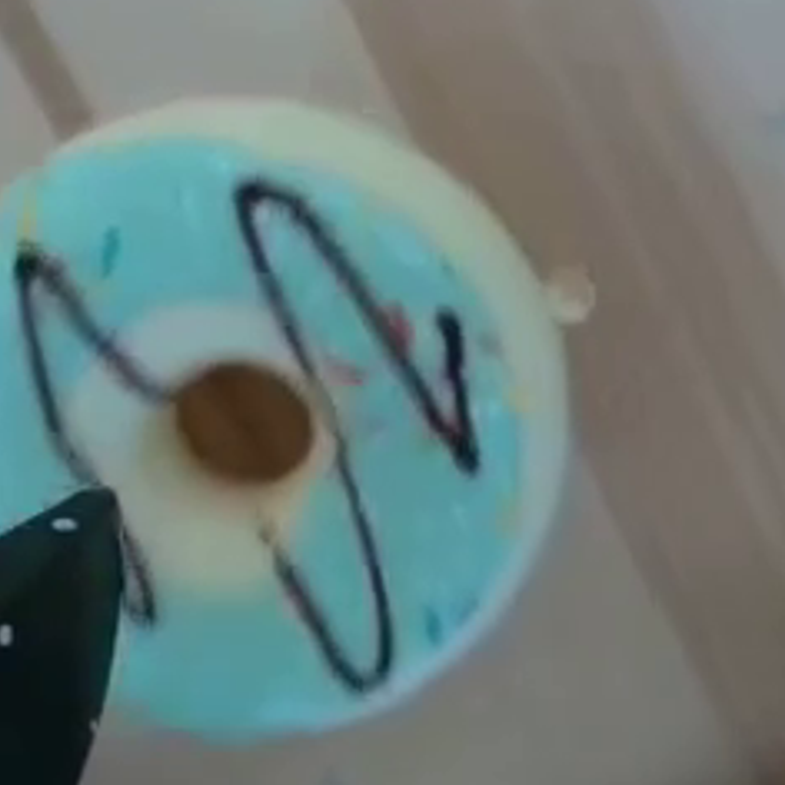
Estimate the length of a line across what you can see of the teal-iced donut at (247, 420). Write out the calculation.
True size ~ 7.5 cm
Edge pixels: (2, 204), (497, 613)
Apparent size = sqrt((497 - 2)**2 + (613 - 204)**2) = 642 px
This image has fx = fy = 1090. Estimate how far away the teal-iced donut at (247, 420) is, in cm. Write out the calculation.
Distance from the camera = focal length * true size / apparent size = 1090 * 7.5 / 642 = 12.7 cm
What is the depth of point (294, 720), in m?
0.134
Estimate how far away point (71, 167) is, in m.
0.121
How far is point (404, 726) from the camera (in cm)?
16.5
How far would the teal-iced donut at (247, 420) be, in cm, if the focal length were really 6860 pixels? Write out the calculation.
Distance from the camera = focal length * true size / apparent size = 6860 * 7.5 / 642 = 80.1 cm
